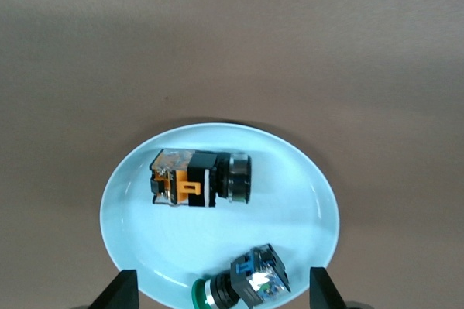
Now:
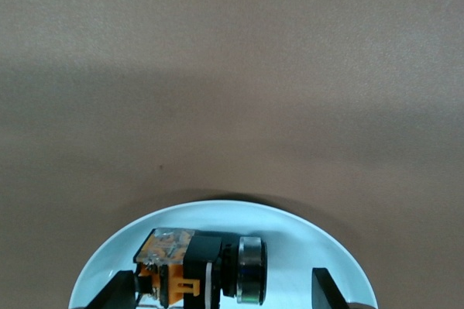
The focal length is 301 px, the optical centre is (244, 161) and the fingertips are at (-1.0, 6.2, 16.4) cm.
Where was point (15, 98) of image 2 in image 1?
[45, 40]
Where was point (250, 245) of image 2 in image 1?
[239, 159]
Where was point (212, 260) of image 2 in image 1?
[209, 167]
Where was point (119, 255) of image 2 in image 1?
[136, 171]
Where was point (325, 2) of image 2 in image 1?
out of view
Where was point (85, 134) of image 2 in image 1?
[103, 70]
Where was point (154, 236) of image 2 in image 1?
[163, 153]
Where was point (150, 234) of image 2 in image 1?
[160, 152]
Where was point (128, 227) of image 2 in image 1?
[142, 145]
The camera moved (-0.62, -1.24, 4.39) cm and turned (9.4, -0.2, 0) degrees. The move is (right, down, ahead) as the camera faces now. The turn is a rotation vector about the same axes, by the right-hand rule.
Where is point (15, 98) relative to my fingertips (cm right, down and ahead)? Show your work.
Match in image 1: (45, 40)
Lens distortion: small
Corrected for the turn = (45, 40) rotated by (-9.4, 0.2, 0) degrees = (56, 94)
Disparity in x = 56 - 15 = 41 px
Pixels from centre = 56 - 244 = -188 px
Depth = (focal length * move right - pixels from centre * move ahead) / disparity = (301 * (-0.62) - (-188) * 4.39) / 41 = (-186.62 - (-825.32)) / 41 = 638.7 / 41 = 15.6 cm
Right of the camera = (x - centre x) * depth / focal length = (15 - 244) * 15.6 / 301 = -11.9 cm
Down from the camera = (y - centre y) * depth / focal length = (98 - 161) * 15.6 / 301 = -3.3 cm
From the fingertips = (right, down, depth) - fingertips = (-11.9, -3.3, 15.6) - (-1.0, 6.2, 16.4) = (-10.9, -9.5, -0.8) cm
If I closed now, would that point be between the fingertips? no
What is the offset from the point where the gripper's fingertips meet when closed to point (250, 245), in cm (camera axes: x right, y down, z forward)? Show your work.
Match in image 1: (239, 159)
Lens distortion: small
Corrected for the turn = (239, 159) rotated by (-9.4, 0.2, 0) degrees = (240, 209)
Disparity in y = 209 - 245 = -36 px
Pixels from centre = 209 - 161 = 48 px
Depth = (focal length * move down - pixels from centre * move ahead) / disparity = (301 * (-1.24) - 48 * 4.39) / (-36) = (-373.24 - 210.72) / (-36) = -583.96 / (-36) = 16.2 cm
Right of the camera = (x - centre x) * depth / focal length = (250 - 244) * 16.2 / 301 = 0.3 cm
Down from the camera = (y - centre y) * depth / focal length = (245 - 161) * 16.2 / 301 = 4.5 cm
From the fingertips = (right, down, depth) - fingertips = (0.3, 4.5, 16.2) - (-1.0, 6.2, 16.4) = (1.3, -1.7, -0.2) cm
If I closed now, would that point be between the fingertips? maybe
